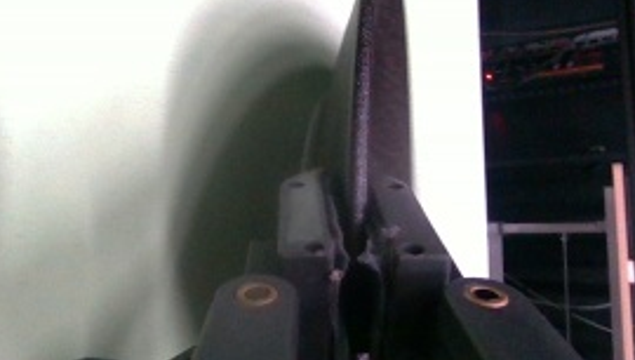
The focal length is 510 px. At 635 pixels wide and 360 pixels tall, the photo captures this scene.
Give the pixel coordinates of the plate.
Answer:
[379,88]

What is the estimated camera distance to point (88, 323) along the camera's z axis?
124mm

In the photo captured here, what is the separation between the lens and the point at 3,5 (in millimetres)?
111

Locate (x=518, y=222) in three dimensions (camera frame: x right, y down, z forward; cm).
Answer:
(70.4, 15.0, 182.9)

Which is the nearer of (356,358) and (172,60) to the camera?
(356,358)

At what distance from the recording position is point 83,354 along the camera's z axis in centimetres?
12.2

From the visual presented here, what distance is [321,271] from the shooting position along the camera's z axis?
0.262 feet

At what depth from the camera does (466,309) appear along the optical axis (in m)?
0.07

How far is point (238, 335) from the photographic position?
0.210ft

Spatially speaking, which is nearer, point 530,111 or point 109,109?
point 109,109

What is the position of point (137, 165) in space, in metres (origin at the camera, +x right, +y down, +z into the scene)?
(-0.050, -0.004, 0.140)

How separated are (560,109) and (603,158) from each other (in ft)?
0.94

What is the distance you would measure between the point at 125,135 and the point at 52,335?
5.4 centimetres

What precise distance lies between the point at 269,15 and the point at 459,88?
0.928ft

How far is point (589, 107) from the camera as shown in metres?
1.81

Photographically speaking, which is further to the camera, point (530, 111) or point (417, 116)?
point (530, 111)

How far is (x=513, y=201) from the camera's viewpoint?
1.82 metres

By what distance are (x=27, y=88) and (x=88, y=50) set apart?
0.068 feet
